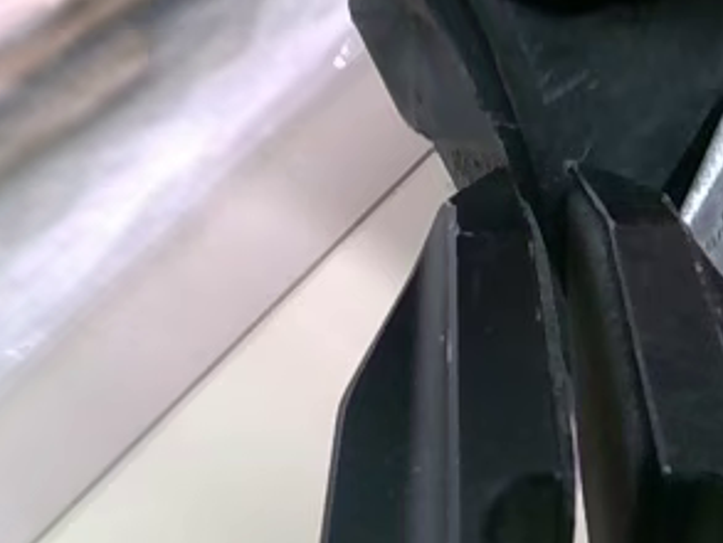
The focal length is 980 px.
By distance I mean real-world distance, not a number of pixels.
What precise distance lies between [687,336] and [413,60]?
4.2cm

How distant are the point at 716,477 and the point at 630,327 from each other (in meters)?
0.012

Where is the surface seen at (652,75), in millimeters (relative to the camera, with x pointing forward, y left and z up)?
(101, -31, 21)

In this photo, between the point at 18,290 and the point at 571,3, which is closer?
the point at 571,3

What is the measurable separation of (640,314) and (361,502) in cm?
2.3

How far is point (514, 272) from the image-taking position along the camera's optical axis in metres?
0.075

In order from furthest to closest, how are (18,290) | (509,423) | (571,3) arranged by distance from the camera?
(18,290)
(571,3)
(509,423)

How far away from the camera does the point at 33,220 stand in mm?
244

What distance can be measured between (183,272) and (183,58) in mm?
75

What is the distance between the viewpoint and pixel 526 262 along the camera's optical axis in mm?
76

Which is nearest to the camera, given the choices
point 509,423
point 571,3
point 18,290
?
point 509,423

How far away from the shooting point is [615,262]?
7.3 cm

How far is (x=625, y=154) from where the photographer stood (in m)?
0.101

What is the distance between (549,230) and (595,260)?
0.049 feet

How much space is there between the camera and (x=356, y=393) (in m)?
0.067

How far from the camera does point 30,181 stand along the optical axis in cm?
25.4

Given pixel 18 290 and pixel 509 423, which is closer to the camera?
pixel 509 423

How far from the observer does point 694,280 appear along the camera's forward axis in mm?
71

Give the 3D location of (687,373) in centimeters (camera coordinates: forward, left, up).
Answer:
(6.4, -2.1, -0.7)

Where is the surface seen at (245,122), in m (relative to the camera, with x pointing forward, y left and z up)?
(0.243, 0.028, 0.037)

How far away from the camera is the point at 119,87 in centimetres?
26.5

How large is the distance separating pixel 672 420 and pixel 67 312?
182 millimetres
